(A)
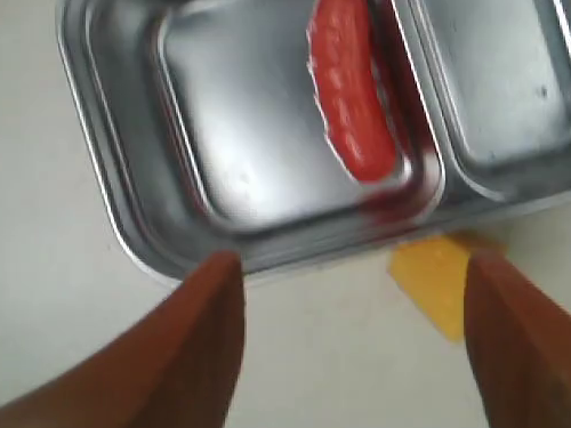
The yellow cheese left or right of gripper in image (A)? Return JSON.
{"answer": "right"}
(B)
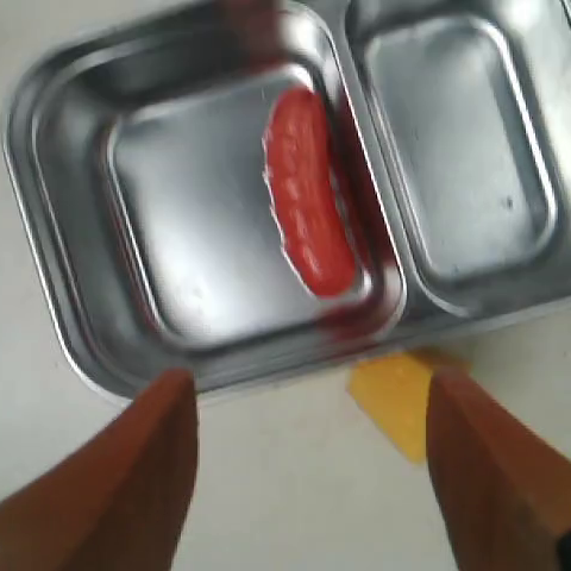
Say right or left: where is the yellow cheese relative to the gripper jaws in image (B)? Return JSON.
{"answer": "right"}
